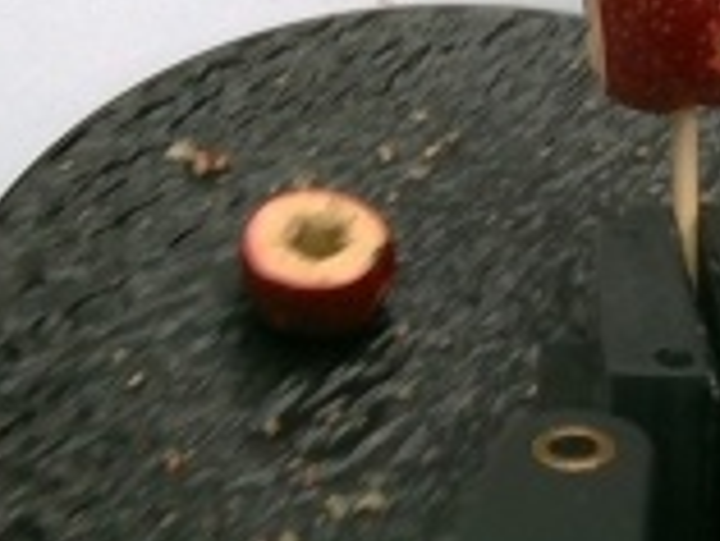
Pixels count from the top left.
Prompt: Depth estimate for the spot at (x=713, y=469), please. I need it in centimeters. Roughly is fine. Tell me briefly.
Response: It's about 8 centimeters away.

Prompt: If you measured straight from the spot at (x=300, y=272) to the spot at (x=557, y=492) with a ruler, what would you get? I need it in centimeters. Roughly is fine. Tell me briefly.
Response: About 13 centimeters, straight-line.

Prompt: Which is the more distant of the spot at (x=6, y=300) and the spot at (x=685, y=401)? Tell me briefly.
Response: Probably the spot at (x=6, y=300).

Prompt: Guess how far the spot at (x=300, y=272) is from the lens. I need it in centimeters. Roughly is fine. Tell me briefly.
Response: Estimated at 19 centimeters.

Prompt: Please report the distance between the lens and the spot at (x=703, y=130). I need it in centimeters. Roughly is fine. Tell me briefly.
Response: About 24 centimeters.

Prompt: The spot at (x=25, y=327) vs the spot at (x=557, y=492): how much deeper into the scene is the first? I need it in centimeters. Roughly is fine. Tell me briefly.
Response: Close to 13 centimeters.

